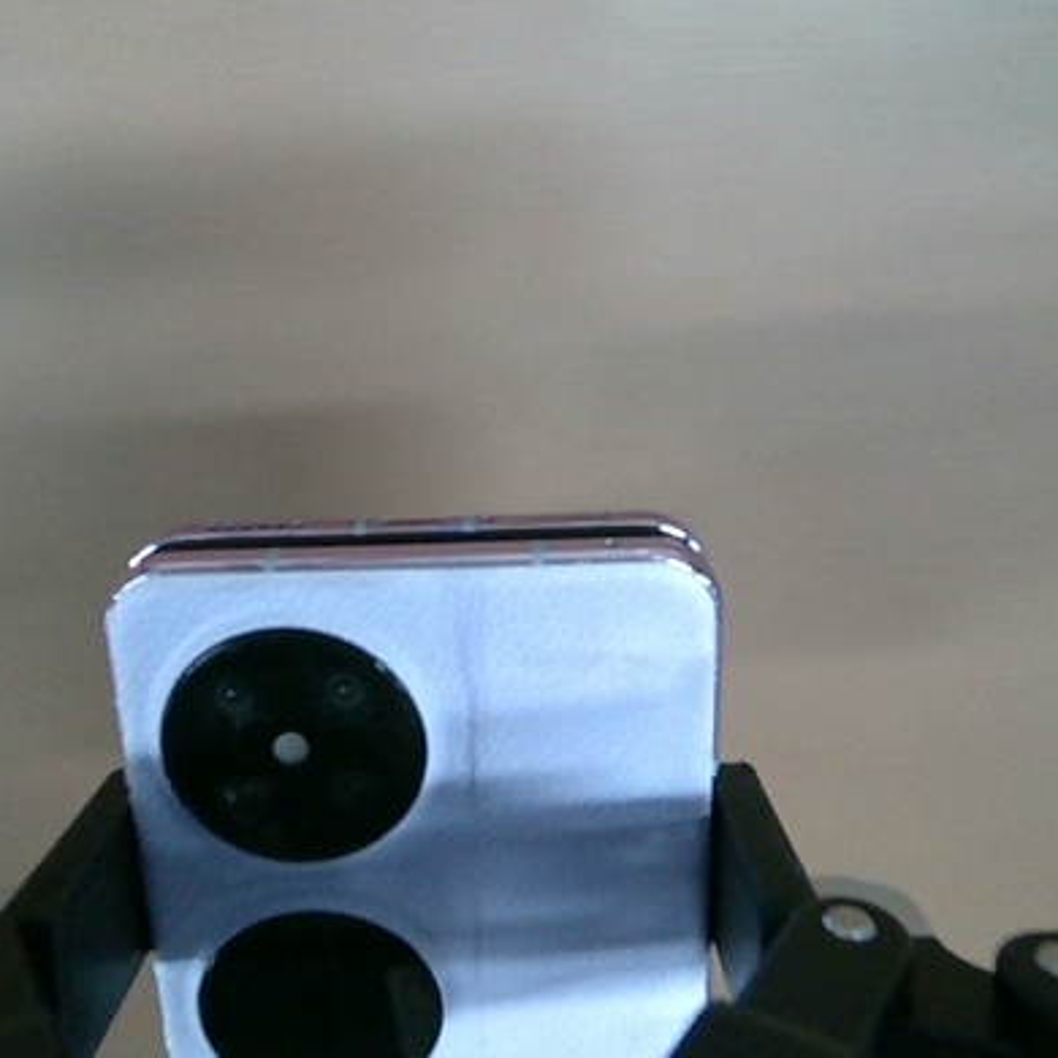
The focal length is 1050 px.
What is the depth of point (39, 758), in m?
0.274
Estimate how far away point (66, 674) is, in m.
0.267
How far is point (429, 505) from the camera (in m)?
0.258
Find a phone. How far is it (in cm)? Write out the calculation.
Location: (421, 774)
Edges: (128, 793), (709, 784)
Size in pixels = sqrt((709 - 128)^2 + (793 - 784)^2) = 581 px
True size: about 7.4 cm
Depth = focal length * true size / size in pixels = 1050 * 7.4 / 581 = 13.4 cm
